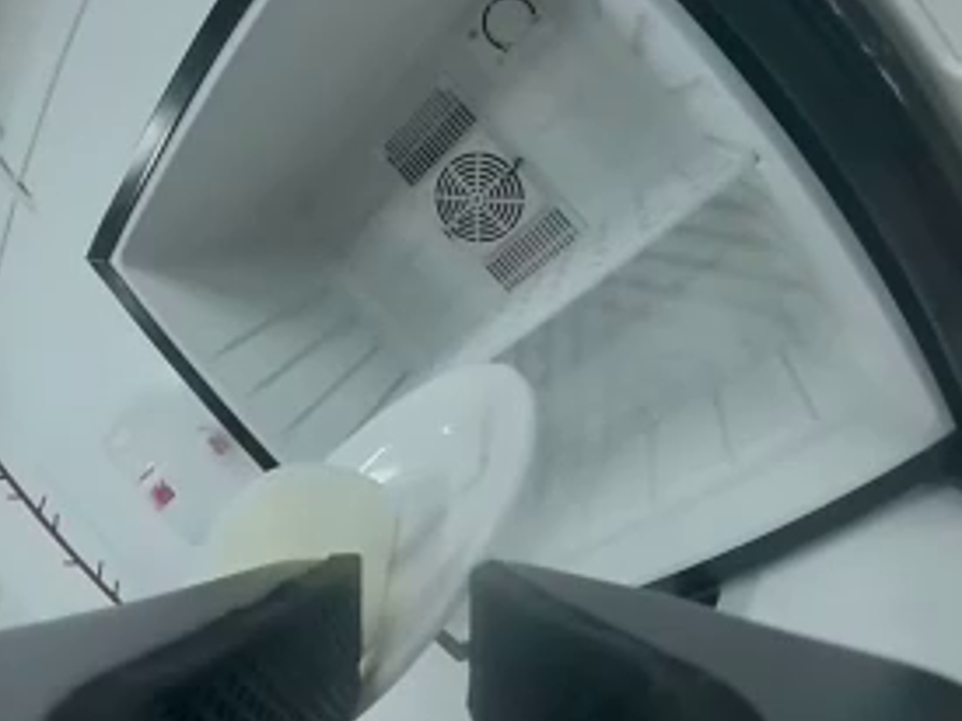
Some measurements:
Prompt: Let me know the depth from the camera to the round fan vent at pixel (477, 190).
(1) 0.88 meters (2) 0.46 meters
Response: (2)

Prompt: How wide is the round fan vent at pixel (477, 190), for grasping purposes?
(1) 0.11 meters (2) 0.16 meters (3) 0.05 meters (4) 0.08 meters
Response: (4)

